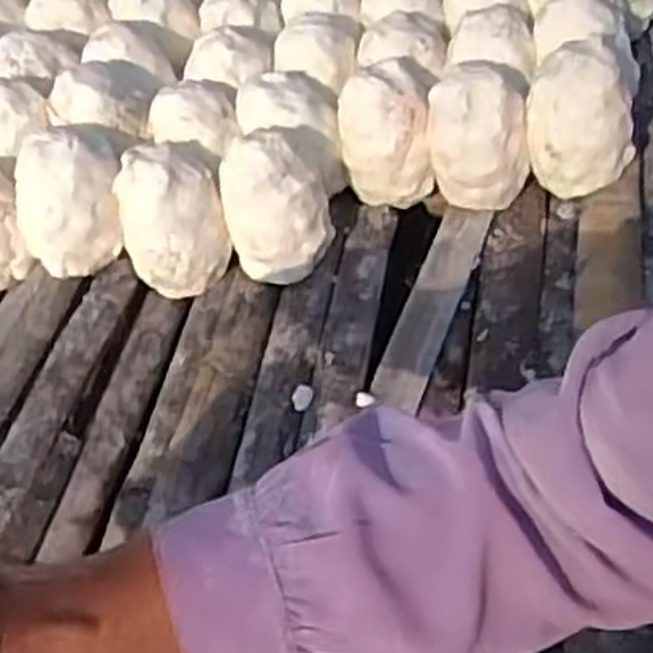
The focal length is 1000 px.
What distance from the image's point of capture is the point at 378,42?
796 millimetres

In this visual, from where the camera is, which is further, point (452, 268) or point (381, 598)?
point (452, 268)

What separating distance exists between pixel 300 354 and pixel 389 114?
0.632ft

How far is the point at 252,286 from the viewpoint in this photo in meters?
0.768

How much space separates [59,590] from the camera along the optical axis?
1.232ft

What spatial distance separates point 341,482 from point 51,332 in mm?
420

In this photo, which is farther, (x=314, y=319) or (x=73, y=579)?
(x=314, y=319)

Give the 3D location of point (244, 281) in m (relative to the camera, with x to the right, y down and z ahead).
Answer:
(-0.063, -0.035, 0.772)

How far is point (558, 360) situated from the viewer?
69.4 cm

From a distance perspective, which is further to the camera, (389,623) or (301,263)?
(301,263)

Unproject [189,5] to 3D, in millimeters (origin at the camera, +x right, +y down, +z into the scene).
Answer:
(-122, -284, 871)

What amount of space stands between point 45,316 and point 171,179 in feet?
0.455

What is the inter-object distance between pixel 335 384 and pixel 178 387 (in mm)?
113

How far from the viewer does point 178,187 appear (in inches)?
28.52

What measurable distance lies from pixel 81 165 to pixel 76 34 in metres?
0.200

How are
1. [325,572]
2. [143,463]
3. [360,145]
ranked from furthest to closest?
[360,145] → [143,463] → [325,572]

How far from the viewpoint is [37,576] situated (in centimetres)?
38.4

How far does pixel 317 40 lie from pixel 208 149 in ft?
0.434

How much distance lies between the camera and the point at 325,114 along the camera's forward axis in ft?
2.562

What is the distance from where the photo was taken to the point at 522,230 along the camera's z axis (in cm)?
77.6

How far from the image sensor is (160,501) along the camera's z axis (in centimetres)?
65.7

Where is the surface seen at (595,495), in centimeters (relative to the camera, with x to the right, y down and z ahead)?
(9.3, 5.8, 35.5)

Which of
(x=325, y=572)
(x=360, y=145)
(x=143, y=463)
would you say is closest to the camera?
(x=325, y=572)
